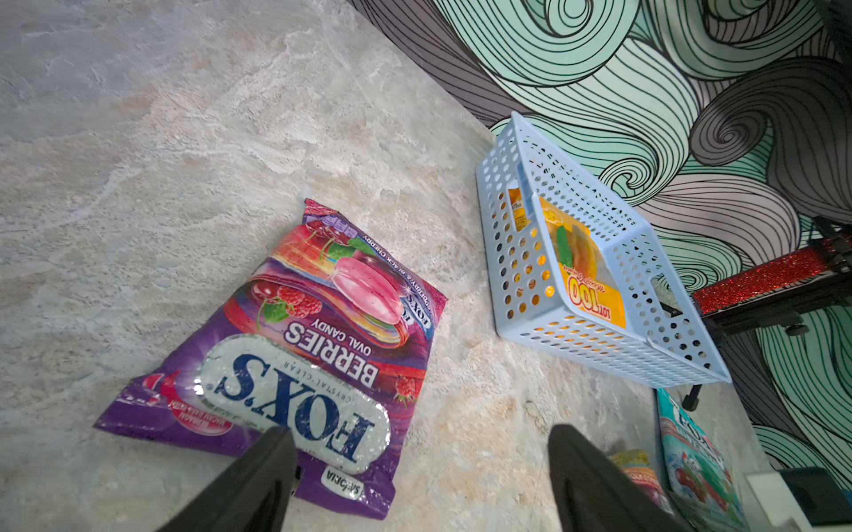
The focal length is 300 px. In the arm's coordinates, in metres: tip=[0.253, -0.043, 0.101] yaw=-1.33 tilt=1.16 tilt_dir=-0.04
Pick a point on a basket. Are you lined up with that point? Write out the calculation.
Basket: at (590, 340)
Going straight down, the gripper lands at: (338, 459)
Error right in the image ~ 0.227 m
Error up in the image ~ 0.099 m
Image right, in the arm's axes = (cos(yaw), sin(yaw)) = (cos(-1.33), sin(-1.33)) = (0.238, -0.971)
Image up, in the arm's axes = (-sin(yaw), cos(yaw)) = (0.971, 0.238)
Move = error right * image right + error up * image up = 0.227 * (0.238, -0.971) + 0.099 * (0.971, 0.238) = (0.150, -0.197) m
Goal = tip + move = (0.253, -0.043) + (0.150, -0.197) = (0.403, -0.240) m
Distance to move = sqrt(0.150**2 + (-0.197)**2) = 0.248 m
Lined up (within 0.02 m)? 0.248 >= 0.02, so no
